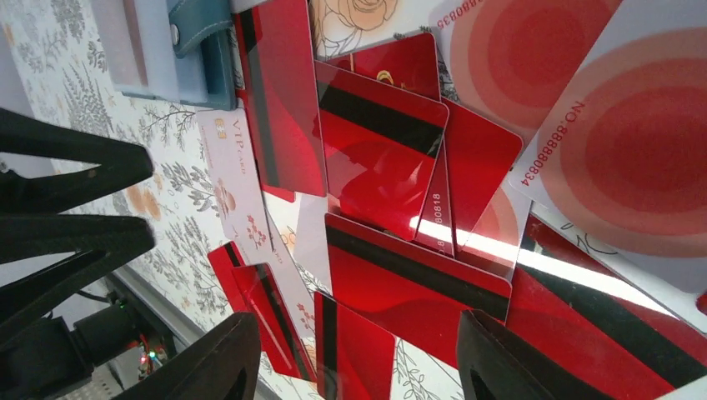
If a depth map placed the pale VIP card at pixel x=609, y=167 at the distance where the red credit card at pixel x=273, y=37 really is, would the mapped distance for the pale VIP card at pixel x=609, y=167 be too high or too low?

too high

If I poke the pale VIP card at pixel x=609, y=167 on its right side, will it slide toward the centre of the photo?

yes

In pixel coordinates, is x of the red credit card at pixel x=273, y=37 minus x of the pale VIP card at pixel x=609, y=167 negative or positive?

negative

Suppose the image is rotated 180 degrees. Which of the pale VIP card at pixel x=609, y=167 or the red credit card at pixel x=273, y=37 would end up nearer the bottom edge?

the red credit card

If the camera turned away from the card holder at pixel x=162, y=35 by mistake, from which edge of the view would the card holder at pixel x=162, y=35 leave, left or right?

left

